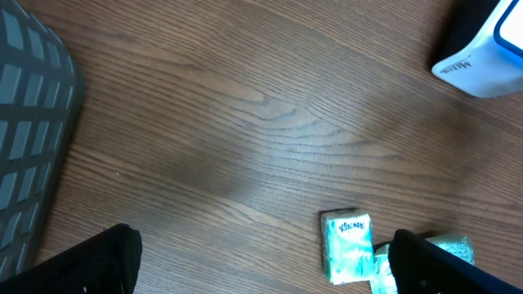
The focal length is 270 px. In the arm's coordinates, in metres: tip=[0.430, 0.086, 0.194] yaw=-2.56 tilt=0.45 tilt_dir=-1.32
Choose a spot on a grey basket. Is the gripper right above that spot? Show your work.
Grey basket: pixel (41, 77)
Spot straight below the gripper: (233, 172)
Offset right in the picture ~ -0.138 m
Offset up in the picture ~ 0.078 m
Picture right, in the arm's axes = (cos(yaw), sin(yaw)) = (cos(-2.56), sin(-2.56)) = (-0.836, -0.549)
Picture up, in the arm's axes = (-sin(yaw), cos(yaw)) = (0.549, -0.836)
Move = offset right * picture right + offset up * picture up = -0.138 * (-0.836, -0.549) + 0.078 * (0.549, -0.836) = (0.158, 0.011) m
Goal = tip + move = (0.430, 0.086) + (0.158, 0.011) = (0.588, 0.097) m
Length of the move = sqrt(0.158**2 + 0.011**2) = 0.158 m
Lined up (within 0.02 m)? 0.158 >= 0.02, so no
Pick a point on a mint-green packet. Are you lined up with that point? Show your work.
Mint-green packet: pixel (346, 224)
Spot straight below the gripper: (233, 172)
Offset right in the picture ~ 0.119 m
Offset up in the picture ~ -0.053 m
Picture right, in the arm's axes = (cos(yaw), sin(yaw)) = (cos(-2.56), sin(-2.56)) = (-0.836, -0.549)
Picture up, in the arm's axes = (-sin(yaw), cos(yaw)) = (0.549, -0.836)
Move = offset right * picture right + offset up * picture up = 0.119 * (-0.836, -0.549) + (-0.053) * (0.549, -0.836) = (-0.129, -0.021) m
Goal = tip + move = (0.430, 0.086) + (-0.129, -0.021) = (0.301, 0.065) m
Length of the move = sqrt((-0.129)**2 + (-0.021)**2) = 0.131 m
Lined up (within 0.02 m)? 0.131 >= 0.02, so no
